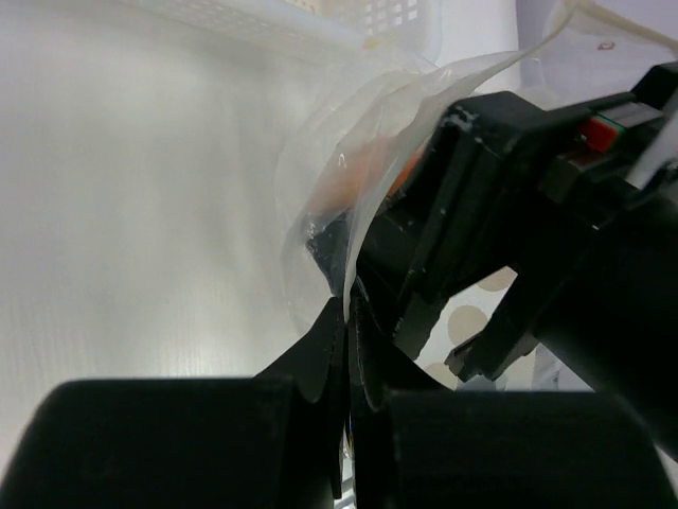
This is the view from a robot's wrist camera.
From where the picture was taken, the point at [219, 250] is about 30.6 centimetres away.
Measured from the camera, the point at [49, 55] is 24.0 centimetres away.
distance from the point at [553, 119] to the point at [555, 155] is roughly 0.8 centimetres
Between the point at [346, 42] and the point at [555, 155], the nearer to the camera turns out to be the point at [555, 155].
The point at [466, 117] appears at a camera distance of 8.3 centimetres.
